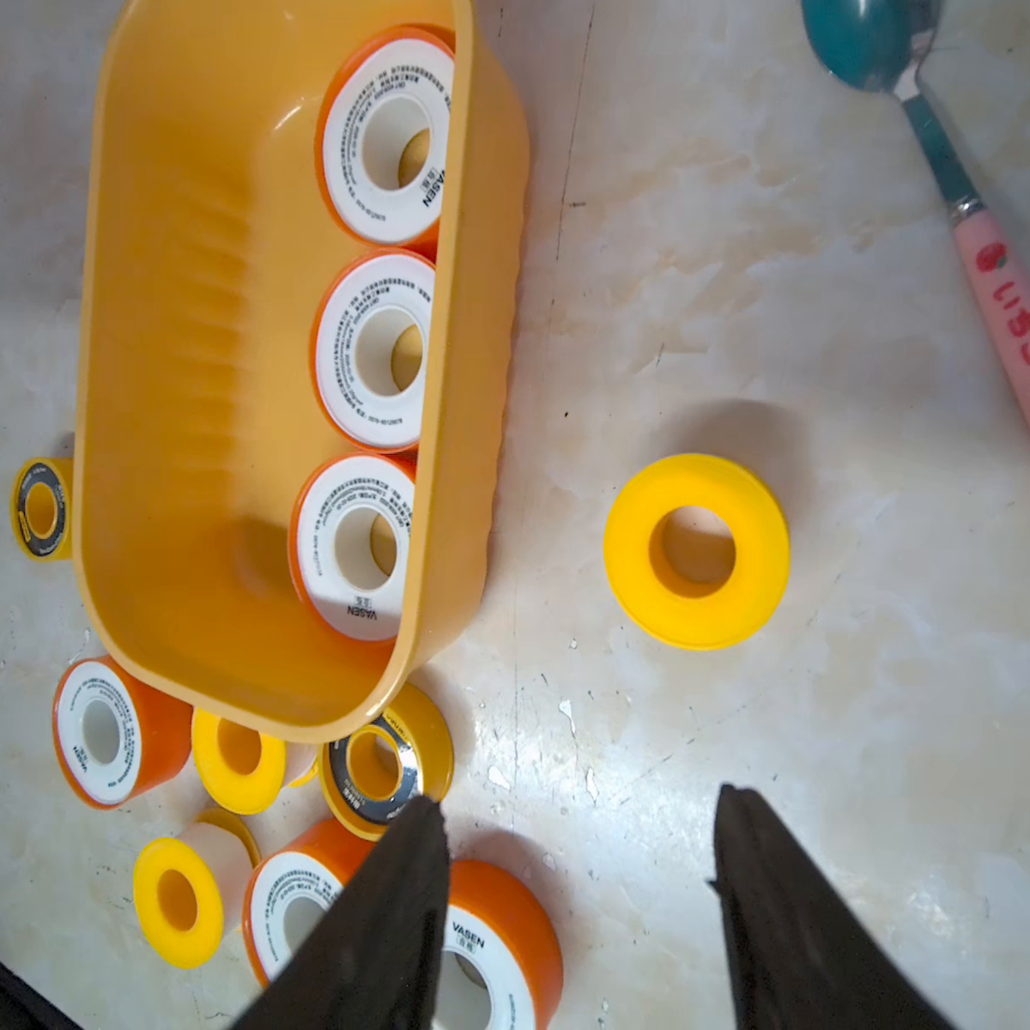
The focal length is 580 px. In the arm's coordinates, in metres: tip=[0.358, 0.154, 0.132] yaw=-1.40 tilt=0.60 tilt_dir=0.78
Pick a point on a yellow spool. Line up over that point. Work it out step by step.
Yellow spool: pixel (700, 616)
Where the gripper would land: (706, 657)
Gap right in the picture ≈ 0.002 m
Gap up in the picture ≈ 0.018 m
Picture right, in the arm's axes = (cos(yaw), sin(yaw)) = (cos(-1.40), sin(-1.40)) = (0.170, -0.985)
Picture up, in the arm's axes = (-sin(yaw), cos(yaw)) = (0.985, 0.170)
Move = gap right × picture right + gap up × picture up = 0.002 × (0.170, -0.985) + 0.018 × (0.985, 0.170) = (0.018, 0.001) m
Target = tip + move = (0.358, 0.154) + (0.018, 0.001) = (0.376, 0.155) m
Distance to move = √(0.018² + 0.001²) = 0.018 m
Lined up before moving (within 0.02 m)? 0.018 < 0.02, so yes
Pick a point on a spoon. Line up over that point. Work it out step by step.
Spoon: pixel (872, 37)
Where the gripper would land: (706, 657)
Gap right in the picture ≈ 0.051 m
Gap up in the picture ≈ 0.181 m
Picture right, in the arm's axes = (cos(yaw), sin(yaw)) = (cos(-1.40), sin(-1.40)) = (0.170, -0.985)
Picture up, in the arm's axes = (-sin(yaw), cos(yaw)) = (0.985, 0.170)
Move = gap right × picture right + gap up × picture up = 0.051 × (0.170, -0.985) + 0.181 × (0.985, 0.170) = (0.187, -0.019) m
Target = tip + move = (0.358, 0.154) + (0.187, -0.019) = (0.545, 0.135) m
Distance to move = √(0.187² + (-0.019)²) = 0.188 m
Lined up before moving (within 0.02 m)? 0.188 ≥ 0.02, so no
